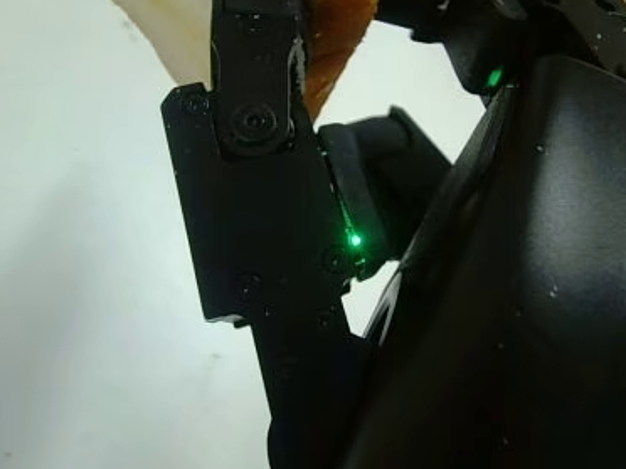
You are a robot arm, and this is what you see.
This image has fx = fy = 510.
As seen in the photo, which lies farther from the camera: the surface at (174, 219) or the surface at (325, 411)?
That would be the surface at (174, 219).
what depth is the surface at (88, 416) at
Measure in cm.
Somewhere near 21.1 centimetres.
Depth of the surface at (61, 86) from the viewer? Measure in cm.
Roughly 24.9 centimetres.
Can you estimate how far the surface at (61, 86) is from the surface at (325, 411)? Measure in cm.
approx 23.3 centimetres
